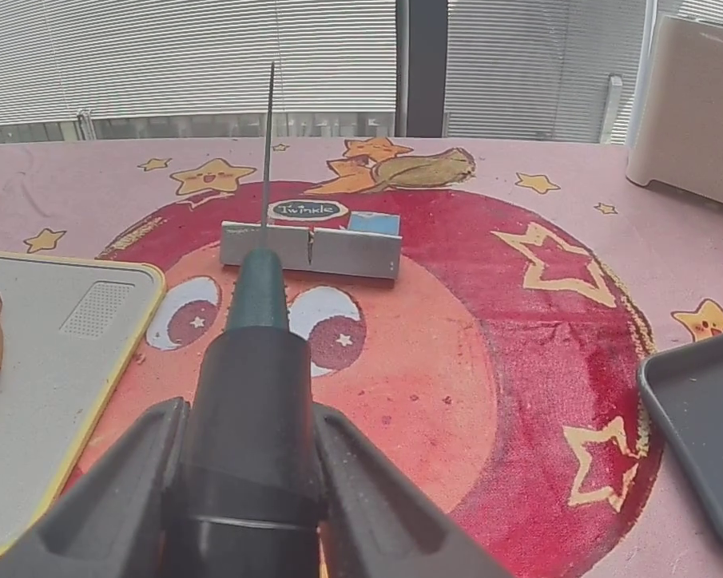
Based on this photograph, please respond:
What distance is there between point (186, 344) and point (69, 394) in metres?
0.067

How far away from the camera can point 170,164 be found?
15.35 inches

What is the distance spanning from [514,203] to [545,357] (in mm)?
163

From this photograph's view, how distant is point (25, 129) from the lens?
0.803 metres

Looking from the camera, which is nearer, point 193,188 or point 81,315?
point 81,315

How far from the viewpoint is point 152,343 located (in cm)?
21.1

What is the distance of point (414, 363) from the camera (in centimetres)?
21.6

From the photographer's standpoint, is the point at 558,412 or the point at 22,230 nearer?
the point at 558,412

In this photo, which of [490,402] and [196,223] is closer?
[490,402]

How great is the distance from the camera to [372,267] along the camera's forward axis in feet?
0.839

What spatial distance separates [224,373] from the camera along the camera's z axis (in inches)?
2.87

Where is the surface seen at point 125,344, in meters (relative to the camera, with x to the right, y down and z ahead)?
(-0.124, 0.035, 0.202)

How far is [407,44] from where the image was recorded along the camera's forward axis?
2.018 feet

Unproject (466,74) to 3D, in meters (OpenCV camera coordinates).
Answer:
(0.207, -0.373, 0.696)

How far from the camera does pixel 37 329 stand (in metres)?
0.199

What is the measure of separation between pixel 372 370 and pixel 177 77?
800mm

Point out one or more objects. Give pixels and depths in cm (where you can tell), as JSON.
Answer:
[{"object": "grey cutting board", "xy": [9, 425], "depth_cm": 15.3}, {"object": "small grey knife holder", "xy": [311, 241], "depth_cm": 25.7}, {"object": "black knife", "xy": [265, 164]}]

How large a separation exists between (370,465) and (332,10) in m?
0.779
